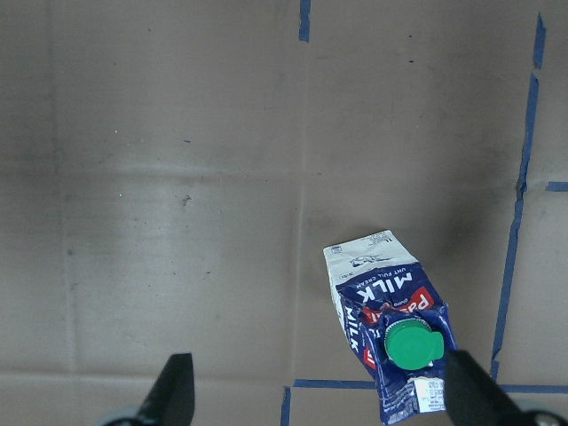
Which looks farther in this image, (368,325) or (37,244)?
(37,244)

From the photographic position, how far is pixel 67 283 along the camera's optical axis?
44.9 centimetres

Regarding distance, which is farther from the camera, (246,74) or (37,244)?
(37,244)

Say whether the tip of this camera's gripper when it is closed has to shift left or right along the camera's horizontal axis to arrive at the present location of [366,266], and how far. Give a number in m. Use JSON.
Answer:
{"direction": "right", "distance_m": 0.056}

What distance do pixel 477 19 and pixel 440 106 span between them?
90 mm

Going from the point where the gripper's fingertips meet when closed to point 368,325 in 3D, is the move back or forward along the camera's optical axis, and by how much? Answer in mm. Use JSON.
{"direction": "forward", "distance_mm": 114}

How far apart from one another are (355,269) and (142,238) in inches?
9.09

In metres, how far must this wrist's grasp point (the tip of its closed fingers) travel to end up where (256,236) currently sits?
0.29

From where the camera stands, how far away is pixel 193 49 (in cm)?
40.7

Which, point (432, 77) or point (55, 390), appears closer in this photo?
point (432, 77)

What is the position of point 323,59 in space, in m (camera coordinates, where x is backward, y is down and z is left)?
(-0.410, -0.151, -0.034)

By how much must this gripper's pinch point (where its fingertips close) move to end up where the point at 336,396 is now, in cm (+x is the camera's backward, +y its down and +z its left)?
(-31.8, 15.7, -4.4)

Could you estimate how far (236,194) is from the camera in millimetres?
434

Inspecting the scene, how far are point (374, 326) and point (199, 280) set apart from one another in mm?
236

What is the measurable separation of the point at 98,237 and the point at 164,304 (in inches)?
4.00

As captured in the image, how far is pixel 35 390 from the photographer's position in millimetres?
473

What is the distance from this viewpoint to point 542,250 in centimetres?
45.0

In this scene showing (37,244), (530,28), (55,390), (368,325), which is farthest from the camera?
(55,390)

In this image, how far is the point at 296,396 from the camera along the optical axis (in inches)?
18.79

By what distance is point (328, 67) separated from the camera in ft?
1.35

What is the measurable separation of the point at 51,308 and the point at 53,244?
0.07 metres

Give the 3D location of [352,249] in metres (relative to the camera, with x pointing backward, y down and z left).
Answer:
(-0.417, 0.040, -0.064)

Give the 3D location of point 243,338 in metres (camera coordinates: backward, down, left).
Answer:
(-0.463, 0.145, 0.052)

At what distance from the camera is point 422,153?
1.407 feet

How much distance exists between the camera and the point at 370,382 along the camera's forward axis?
475 millimetres

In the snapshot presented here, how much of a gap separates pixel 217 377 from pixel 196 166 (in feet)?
0.80

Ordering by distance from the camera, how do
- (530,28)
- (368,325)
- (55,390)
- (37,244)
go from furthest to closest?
(55,390) → (37,244) → (530,28) → (368,325)
